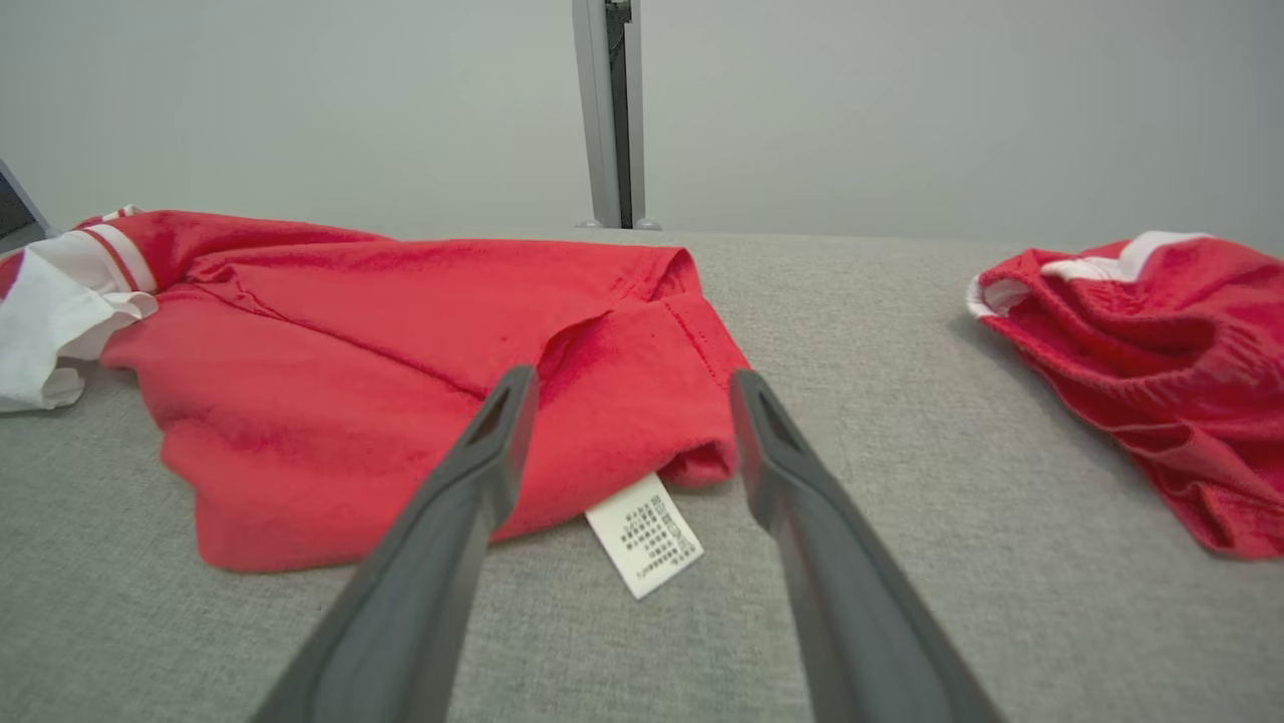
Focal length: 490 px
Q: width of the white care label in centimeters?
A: It measures about 2.5 centimetres.
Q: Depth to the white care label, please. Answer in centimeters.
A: It's about 15.0 centimetres away.
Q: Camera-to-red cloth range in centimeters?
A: Maybe 20.6 centimetres.
